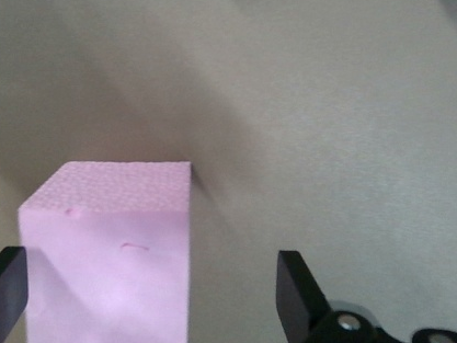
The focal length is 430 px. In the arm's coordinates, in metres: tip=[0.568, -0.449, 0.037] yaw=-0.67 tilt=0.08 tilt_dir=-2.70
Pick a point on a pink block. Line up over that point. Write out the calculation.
Pink block: at (104, 227)
Spot straight below the gripper: (153, 271)
Error right in the image ≈ -0.013 m
Error up in the image ≈ 0.025 m
Image right, in the arm's axes = (cos(yaw), sin(yaw)) = (cos(-0.67), sin(-0.67)) = (0.784, -0.621)
Image up, in the arm's axes = (-sin(yaw), cos(yaw)) = (0.621, 0.784)
Move = error right · image right + error up · image up = -0.013 · (0.784, -0.621) + 0.025 · (0.621, 0.784) = (0.005, 0.028) m
Target = tip + move = (0.568, -0.449) + (0.005, 0.028) = (0.573, -0.421) m
Distance to move = √(0.005² + 0.028²) = 0.028 m
Lined up before moving (within 0.02 m)? 0.028 ≥ 0.02, so no
